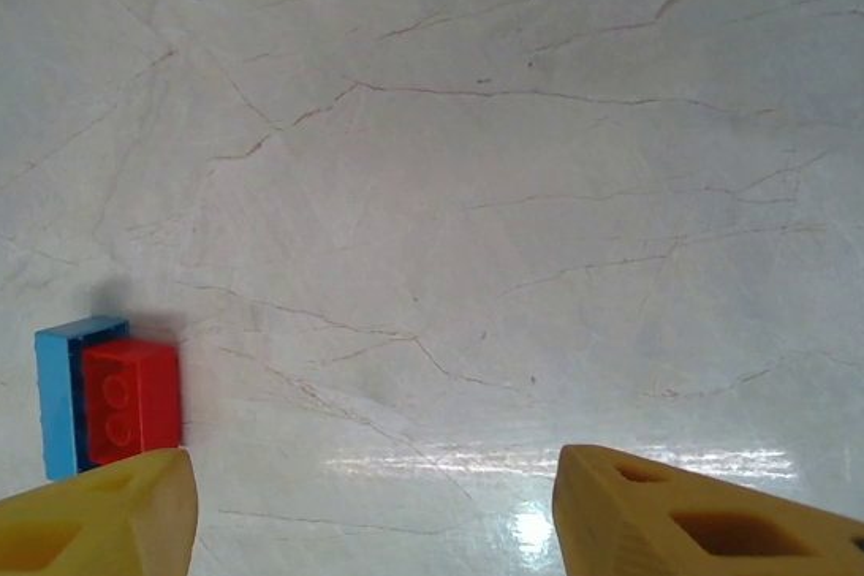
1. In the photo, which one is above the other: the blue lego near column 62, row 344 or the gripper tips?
The blue lego near column 62, row 344 appears above the gripper tips in the photo.
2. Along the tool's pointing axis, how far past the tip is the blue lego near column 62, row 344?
In the pointing direction, the distance still to close between the jaws and the blue lego near column 62, row 344 is 0.132 m.
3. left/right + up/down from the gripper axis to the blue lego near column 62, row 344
In the tool frame, pointing the fingers straight at the blue lego near column 62, row 344 calls for a shift of 0.119 m to the left and 0.068 m down.
